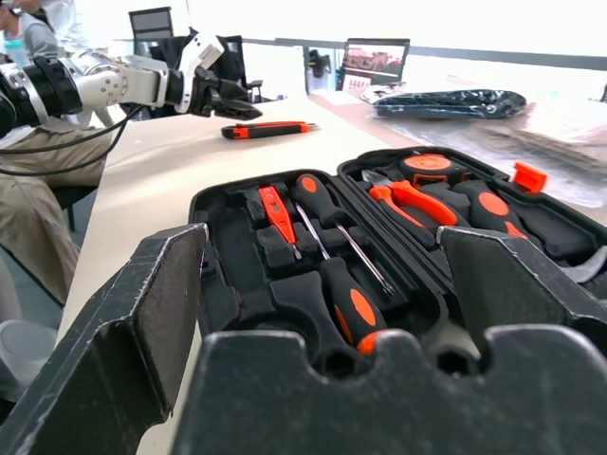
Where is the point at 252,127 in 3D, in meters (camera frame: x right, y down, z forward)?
(-0.074, -0.160, 0.589)

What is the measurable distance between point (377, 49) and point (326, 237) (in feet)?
3.20

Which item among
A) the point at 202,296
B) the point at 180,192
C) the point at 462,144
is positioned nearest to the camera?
the point at 202,296

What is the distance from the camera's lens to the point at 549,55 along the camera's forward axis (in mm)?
883

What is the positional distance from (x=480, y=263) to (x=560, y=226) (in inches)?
10.03

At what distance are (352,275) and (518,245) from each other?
0.19m

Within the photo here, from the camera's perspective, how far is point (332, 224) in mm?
314

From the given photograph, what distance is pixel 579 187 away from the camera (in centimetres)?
37.2

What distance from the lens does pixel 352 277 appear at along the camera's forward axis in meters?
0.27

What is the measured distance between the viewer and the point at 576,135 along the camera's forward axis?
1.434 ft

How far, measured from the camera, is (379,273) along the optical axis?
10.07 inches

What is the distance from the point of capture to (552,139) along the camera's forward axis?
430mm

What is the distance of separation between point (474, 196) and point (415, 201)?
0.05 meters

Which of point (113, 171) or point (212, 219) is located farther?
point (113, 171)

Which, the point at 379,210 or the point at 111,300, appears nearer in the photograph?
the point at 111,300

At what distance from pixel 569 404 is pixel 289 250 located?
0.24 metres

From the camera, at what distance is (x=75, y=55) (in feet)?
1.38

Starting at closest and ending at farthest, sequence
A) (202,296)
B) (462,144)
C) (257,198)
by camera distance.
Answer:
(202,296), (257,198), (462,144)

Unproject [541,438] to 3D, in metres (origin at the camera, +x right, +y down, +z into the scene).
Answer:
(0.026, 0.023, 0.040)

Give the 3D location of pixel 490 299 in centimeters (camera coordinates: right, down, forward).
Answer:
(4.0, 1.5, 7.8)

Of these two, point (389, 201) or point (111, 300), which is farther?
point (389, 201)

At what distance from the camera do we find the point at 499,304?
0.07m

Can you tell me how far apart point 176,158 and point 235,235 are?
248 mm
